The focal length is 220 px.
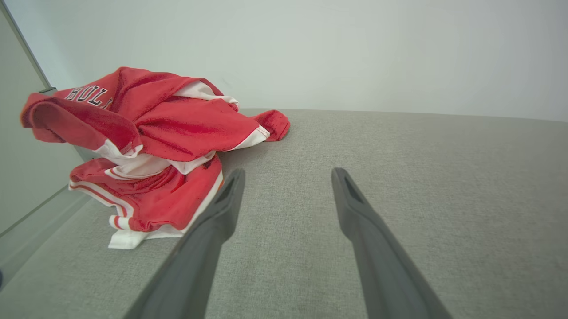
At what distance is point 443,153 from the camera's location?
287 mm

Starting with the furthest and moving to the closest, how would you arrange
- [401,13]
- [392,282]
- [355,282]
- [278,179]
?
[401,13], [278,179], [355,282], [392,282]

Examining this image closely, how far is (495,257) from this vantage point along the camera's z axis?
176 millimetres

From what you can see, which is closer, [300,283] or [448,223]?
[300,283]

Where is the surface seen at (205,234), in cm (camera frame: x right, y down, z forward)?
(-2.6, 2.2, 7.2)

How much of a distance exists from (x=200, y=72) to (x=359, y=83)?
46.6 cm

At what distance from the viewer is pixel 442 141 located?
31.5 centimetres

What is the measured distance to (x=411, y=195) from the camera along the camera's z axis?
0.759 ft

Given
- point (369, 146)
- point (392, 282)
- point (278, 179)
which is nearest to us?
point (392, 282)

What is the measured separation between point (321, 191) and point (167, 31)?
25.88 inches

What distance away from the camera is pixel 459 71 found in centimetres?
52.8

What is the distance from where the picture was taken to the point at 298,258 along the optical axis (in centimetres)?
19.1

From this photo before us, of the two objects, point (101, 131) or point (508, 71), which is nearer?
point (101, 131)

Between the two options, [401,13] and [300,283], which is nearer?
[300,283]

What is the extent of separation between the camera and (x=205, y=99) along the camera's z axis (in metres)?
0.303

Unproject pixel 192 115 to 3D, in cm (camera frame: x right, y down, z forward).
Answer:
(-10.9, -6.5, 25.5)

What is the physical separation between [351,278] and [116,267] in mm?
211

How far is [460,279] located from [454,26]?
59.2 cm

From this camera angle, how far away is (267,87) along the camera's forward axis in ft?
2.077

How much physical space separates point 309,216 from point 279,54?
0.512 meters

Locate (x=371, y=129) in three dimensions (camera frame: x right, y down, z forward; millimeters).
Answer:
(146, -68, 358)

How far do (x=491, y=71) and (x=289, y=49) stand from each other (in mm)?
518

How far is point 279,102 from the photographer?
0.650 m
